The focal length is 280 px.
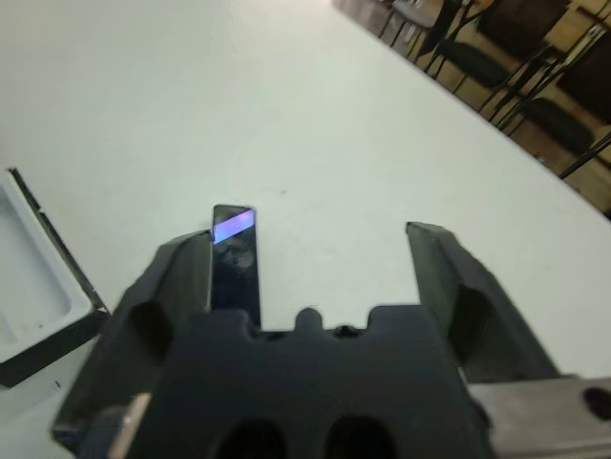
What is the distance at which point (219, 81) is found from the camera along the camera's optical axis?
0.29 metres

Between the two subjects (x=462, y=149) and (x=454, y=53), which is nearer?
(x=462, y=149)

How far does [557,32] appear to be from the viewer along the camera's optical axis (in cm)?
149.0

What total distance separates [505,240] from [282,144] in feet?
0.81

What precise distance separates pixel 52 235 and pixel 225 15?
0.39m

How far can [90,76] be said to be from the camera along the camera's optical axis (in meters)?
0.24

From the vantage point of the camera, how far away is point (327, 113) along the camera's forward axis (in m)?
0.32

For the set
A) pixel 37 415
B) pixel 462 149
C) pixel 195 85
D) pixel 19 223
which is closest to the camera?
pixel 37 415

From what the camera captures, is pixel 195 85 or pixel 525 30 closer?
pixel 195 85

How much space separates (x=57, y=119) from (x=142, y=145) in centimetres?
6.4

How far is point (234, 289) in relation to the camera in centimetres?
17.0

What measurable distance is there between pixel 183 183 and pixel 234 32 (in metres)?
0.27

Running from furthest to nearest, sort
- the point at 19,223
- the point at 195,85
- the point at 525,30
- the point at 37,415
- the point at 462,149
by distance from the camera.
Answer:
the point at 525,30 → the point at 462,149 → the point at 195,85 → the point at 19,223 → the point at 37,415

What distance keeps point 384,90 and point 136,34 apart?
30.6cm

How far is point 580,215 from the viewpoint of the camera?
0.37m

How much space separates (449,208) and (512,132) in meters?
1.83

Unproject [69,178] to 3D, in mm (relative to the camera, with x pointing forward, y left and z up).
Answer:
(186, 164, 44)

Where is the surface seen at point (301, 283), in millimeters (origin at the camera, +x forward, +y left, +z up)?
(195, 10, -26)

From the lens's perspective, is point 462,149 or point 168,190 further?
point 462,149

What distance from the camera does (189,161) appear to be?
22.5cm

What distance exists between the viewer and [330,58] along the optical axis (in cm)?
40.4

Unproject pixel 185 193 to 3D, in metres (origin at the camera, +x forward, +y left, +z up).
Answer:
(0.207, 0.095, 0.038)

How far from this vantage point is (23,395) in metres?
0.12
